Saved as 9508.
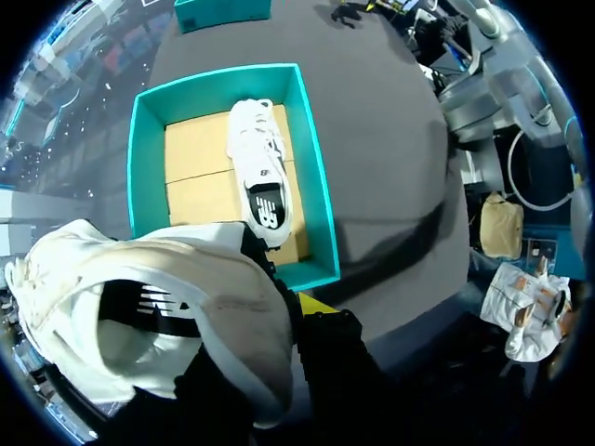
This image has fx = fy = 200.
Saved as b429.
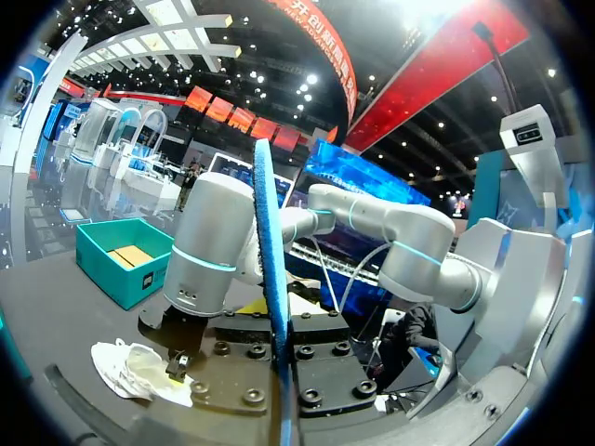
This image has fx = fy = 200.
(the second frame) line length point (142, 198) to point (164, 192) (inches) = 28
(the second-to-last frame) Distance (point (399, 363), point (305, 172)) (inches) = 78
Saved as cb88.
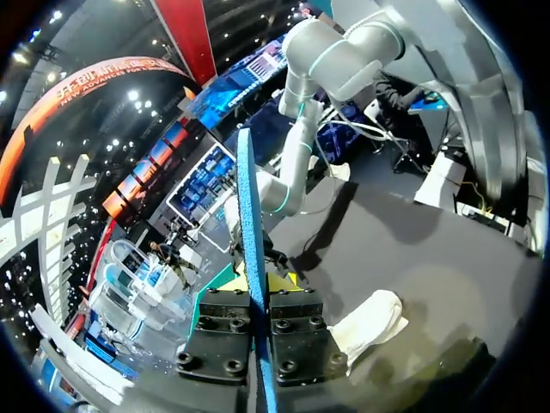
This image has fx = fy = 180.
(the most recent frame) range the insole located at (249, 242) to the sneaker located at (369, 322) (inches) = 12
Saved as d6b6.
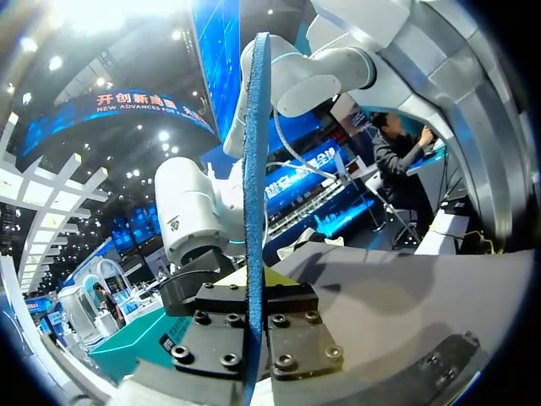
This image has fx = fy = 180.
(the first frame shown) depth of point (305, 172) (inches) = 13
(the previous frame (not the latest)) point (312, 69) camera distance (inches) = 11
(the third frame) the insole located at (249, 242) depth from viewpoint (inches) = 3
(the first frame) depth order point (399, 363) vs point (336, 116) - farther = point (399, 363)
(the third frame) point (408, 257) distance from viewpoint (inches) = 13
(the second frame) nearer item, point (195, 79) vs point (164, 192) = point (164, 192)
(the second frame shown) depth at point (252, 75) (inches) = 184
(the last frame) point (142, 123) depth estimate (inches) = 140
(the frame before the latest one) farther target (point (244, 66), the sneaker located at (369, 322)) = point (244, 66)
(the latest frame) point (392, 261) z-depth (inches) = 12
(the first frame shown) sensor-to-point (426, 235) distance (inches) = 18
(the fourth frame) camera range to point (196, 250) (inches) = 8
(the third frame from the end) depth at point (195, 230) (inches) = 8
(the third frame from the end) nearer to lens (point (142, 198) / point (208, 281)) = point (208, 281)
